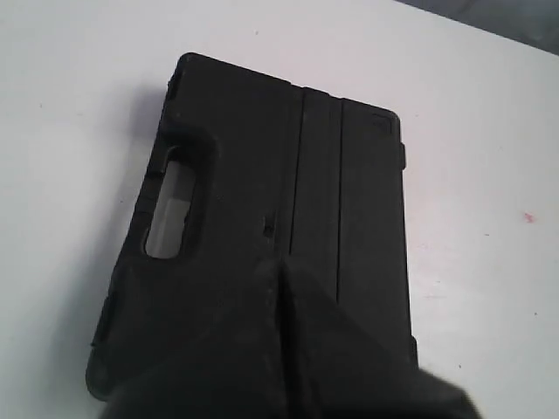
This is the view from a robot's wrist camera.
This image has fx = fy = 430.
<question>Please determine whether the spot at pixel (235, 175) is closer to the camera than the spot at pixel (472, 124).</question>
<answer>yes</answer>
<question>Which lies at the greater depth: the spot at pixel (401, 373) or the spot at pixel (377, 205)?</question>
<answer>The spot at pixel (377, 205).</answer>
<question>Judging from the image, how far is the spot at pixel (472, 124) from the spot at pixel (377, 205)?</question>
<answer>My estimate is 23.8cm.</answer>
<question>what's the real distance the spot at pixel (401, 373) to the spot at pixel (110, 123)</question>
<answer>36.7cm</answer>
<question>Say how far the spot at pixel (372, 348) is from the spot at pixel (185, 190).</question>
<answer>~31.5cm</answer>
